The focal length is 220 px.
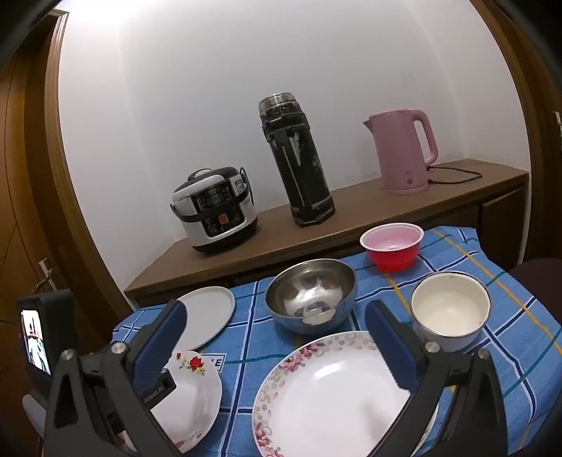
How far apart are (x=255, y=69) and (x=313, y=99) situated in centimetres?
25.5

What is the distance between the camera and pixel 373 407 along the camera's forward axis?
0.142m

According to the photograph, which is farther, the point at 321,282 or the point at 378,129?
the point at 378,129

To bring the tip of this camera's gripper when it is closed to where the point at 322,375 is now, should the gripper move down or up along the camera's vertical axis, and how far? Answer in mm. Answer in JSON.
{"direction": "down", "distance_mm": 112}

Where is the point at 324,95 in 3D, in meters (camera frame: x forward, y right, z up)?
(0.652, 0.184, 0.538)

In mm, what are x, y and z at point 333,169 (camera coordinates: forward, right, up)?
(759, 223, 265)

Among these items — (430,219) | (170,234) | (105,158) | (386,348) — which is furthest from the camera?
(170,234)

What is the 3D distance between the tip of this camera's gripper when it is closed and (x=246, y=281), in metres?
0.366

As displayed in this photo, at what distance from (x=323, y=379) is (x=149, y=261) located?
72.6 centimetres

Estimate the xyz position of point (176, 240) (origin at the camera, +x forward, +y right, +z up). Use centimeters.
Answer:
(89.8, -44.2, -0.1)

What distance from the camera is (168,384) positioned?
12.8 cm

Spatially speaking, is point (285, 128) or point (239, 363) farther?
point (285, 128)

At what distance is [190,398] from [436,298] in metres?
0.340

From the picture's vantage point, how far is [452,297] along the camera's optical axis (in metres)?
0.197

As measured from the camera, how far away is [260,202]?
0.824 meters

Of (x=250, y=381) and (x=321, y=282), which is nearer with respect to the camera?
(x=250, y=381)

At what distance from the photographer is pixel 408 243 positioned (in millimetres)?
338

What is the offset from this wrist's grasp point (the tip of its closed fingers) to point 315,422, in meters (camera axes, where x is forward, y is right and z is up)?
(0.019, 0.038, -0.138)

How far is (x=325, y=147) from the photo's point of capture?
0.729m

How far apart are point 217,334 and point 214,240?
0.259 meters

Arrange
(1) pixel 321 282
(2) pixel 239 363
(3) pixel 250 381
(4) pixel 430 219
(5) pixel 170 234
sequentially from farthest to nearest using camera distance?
(5) pixel 170 234, (4) pixel 430 219, (1) pixel 321 282, (2) pixel 239 363, (3) pixel 250 381

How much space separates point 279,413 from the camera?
0.542 ft

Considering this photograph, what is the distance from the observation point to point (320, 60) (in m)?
0.591

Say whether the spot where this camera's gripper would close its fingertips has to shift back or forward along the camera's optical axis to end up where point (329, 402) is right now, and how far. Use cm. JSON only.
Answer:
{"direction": "forward", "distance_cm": 3.6}

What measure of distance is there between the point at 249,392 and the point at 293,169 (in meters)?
0.423

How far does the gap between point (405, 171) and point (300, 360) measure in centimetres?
51.1

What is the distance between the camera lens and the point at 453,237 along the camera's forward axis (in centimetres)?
32.0
